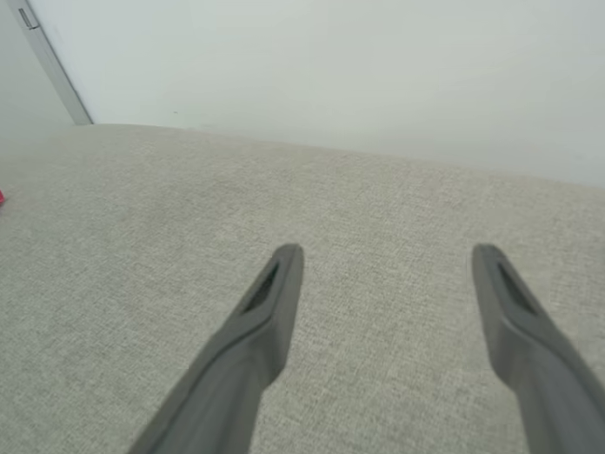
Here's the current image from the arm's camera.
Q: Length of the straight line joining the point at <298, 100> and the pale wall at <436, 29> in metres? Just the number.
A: 0.225
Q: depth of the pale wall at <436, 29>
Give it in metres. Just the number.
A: 0.435
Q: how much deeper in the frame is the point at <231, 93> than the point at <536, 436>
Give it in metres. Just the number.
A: 0.609
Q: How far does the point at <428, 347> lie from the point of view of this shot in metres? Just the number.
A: 0.187
